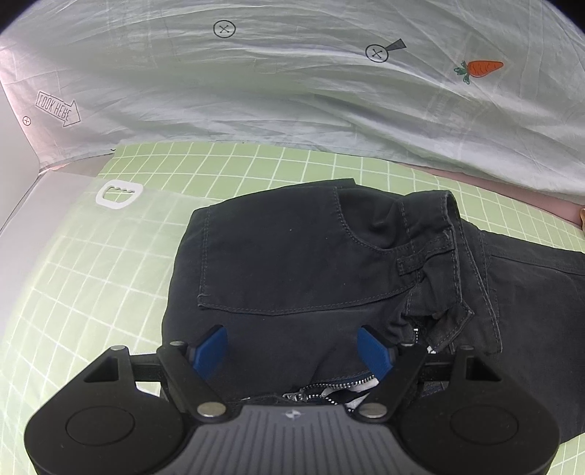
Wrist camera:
the open zip at (x=340, y=386) vs the green grid mat at (x=92, y=262) nearer camera: The open zip
camera depth of the black trousers at (x=292, y=262): 20 cm
camera depth of pixel (x=399, y=83): 27 cm
farther of pixel (x=411, y=154) and pixel (x=376, y=243): Pixel (x=411, y=154)
pixel (x=306, y=57) observed depth: 27 cm
pixel (x=92, y=404) camera distance: 5 cm
pixel (x=471, y=333) distance to camera: 16 cm
dist the open zip at (x=340, y=386) to the black trousers at (x=292, y=262): 10 cm
